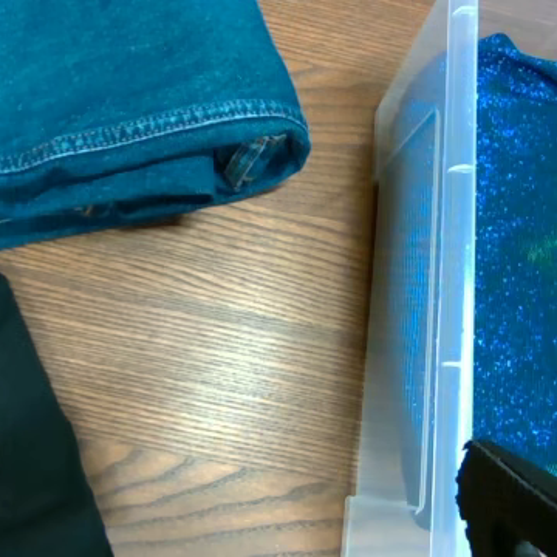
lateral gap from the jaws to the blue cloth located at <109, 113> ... Left by 55 millimetres
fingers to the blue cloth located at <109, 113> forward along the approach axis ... 201 millimetres
